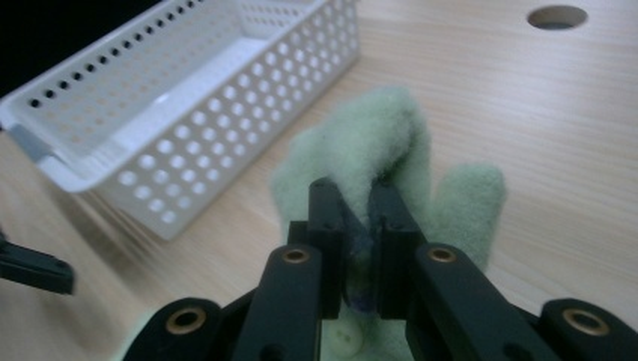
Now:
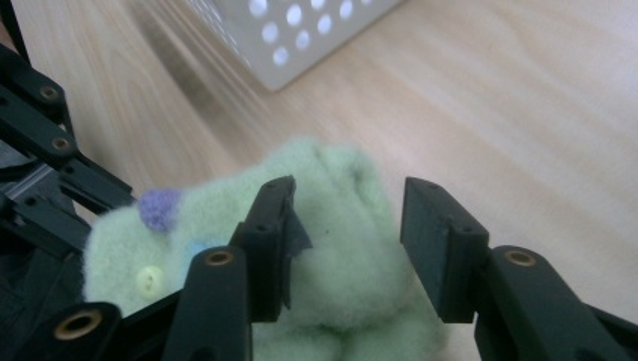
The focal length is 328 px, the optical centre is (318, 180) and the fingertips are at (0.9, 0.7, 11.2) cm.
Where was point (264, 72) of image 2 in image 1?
[159, 229]
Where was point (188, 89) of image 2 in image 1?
[101, 249]
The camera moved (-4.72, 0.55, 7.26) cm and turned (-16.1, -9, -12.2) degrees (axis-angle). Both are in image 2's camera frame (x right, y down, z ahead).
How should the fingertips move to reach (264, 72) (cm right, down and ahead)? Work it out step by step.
Match in image 1: (159, 229)
Lens distortion: small
With the camera's turn undone = (159, 229) rotated by (16.1, 9, 12.2) degrees = (220, 109)
Disparity in x = 220 - 264 = -44 px
Pixels from centre = 220 - 318 = -98 px
Depth = (focal length * move right - pixels from centre * move ahead) / disparity = (328 * (-4.72) - (-98) * 7.26) / (-44) = (-1548.16 - (-711.48)) / (-44) = -836.68 / (-44) = 19.0 cm
Right of the camera = (x - centre x) * depth / focal length = (264 - 318) * 19.0 / 328 = -3.1 cm
Down from the camera = (y - centre y) * depth / focal length = (72 - 180) * 19.0 / 328 = -6.3 cm
From the fingertips = (right, down, depth) - fingertips = (-3.1, -6.3, 19.0) - (0.9, 0.7, 11.2) = (-4.0, -7.0, 7.8) cm
Would the fingertips close on that exact spot? no
